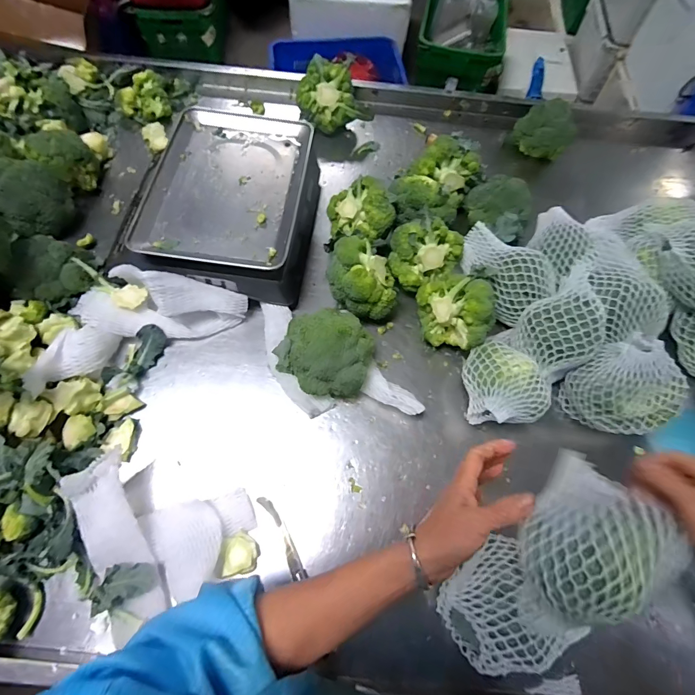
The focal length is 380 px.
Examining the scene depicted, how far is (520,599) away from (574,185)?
2.584ft

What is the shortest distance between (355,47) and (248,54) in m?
1.030

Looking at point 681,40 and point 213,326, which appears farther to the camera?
point 681,40

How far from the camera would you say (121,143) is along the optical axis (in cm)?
79.9

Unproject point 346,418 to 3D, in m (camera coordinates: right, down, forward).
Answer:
(-0.002, 0.111, 0.587)

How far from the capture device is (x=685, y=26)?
1.321 m

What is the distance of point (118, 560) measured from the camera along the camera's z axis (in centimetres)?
47.0

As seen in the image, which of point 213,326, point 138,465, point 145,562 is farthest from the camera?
point 213,326

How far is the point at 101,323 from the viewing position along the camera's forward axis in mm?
574

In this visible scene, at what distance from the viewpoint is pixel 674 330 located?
0.619m

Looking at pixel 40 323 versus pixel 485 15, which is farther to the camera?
pixel 485 15

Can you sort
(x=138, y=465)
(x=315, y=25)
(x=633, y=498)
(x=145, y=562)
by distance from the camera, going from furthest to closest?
(x=315, y=25)
(x=138, y=465)
(x=145, y=562)
(x=633, y=498)

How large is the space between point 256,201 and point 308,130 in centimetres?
17.2

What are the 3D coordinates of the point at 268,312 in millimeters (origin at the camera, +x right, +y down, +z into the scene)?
(-135, -59, 642)

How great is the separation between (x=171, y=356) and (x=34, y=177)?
0.383 meters

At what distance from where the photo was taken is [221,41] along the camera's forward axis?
1.939m

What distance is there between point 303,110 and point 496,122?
437 millimetres

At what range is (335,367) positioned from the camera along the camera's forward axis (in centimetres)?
53.5

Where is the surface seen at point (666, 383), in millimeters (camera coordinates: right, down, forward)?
(427, 48, 504)

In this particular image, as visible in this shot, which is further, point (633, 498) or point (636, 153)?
point (636, 153)

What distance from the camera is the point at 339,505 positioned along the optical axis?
1.780 feet

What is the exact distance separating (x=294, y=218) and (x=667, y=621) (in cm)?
77.4

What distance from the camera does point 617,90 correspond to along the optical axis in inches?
66.09
